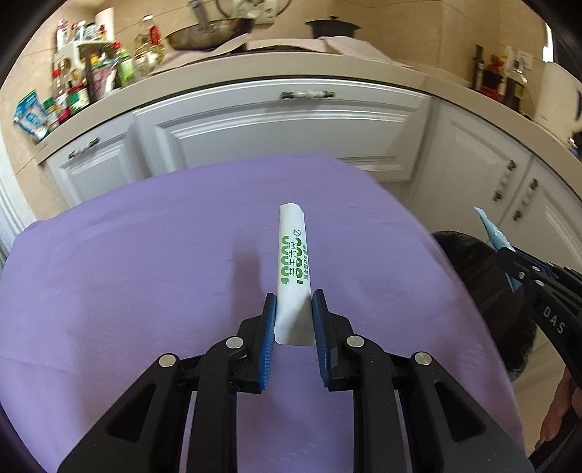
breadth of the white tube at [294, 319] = 2 centimeters.
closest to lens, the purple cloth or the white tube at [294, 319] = The white tube.
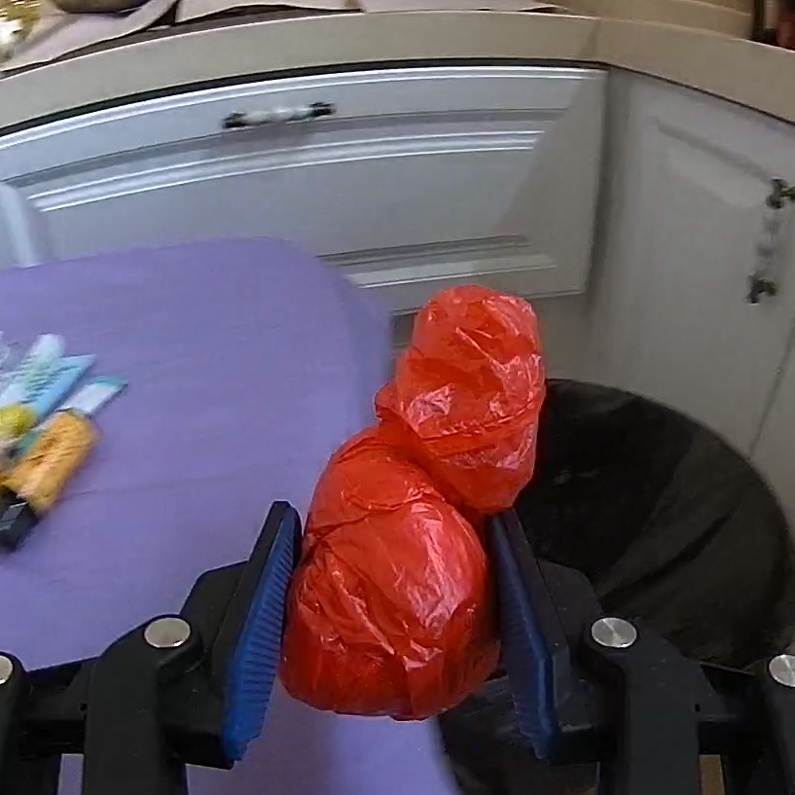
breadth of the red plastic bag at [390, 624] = 3 centimeters.
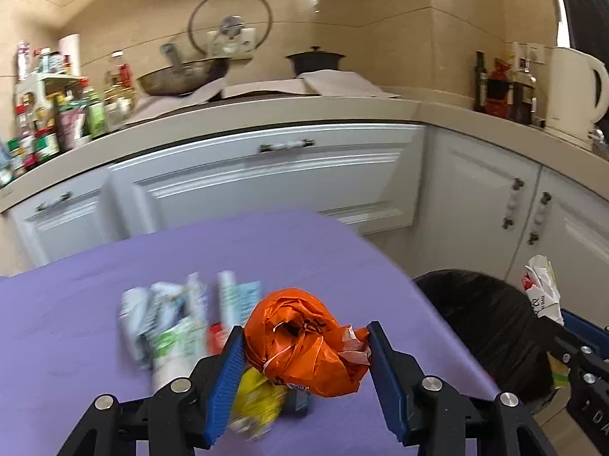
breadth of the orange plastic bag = 3 centimeters.
